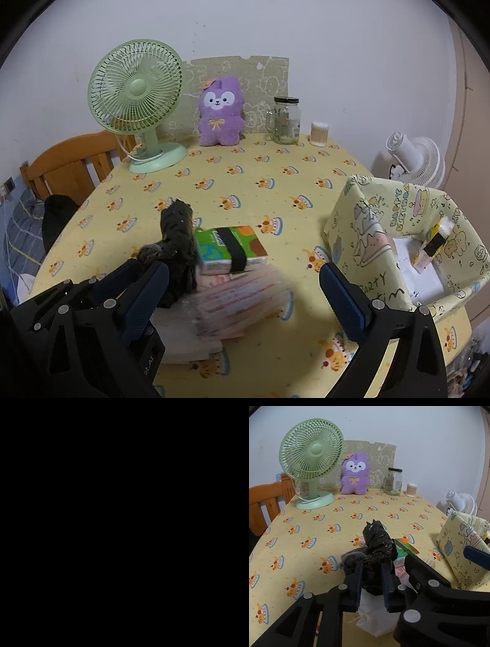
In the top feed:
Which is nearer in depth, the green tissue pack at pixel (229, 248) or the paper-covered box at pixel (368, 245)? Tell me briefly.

That's the paper-covered box.

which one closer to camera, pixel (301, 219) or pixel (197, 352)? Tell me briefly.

Pixel (197, 352), by the look of it.

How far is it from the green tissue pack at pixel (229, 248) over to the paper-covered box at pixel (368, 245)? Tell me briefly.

129 millimetres

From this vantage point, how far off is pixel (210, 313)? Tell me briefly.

144 millimetres, roughly.

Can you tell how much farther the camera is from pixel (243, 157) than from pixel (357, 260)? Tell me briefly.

Roughly 317 millimetres farther from the camera.

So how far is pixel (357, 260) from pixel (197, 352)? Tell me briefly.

It comes to 154 millimetres.

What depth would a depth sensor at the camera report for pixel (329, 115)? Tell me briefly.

572 millimetres, roughly.

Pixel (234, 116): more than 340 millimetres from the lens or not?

yes

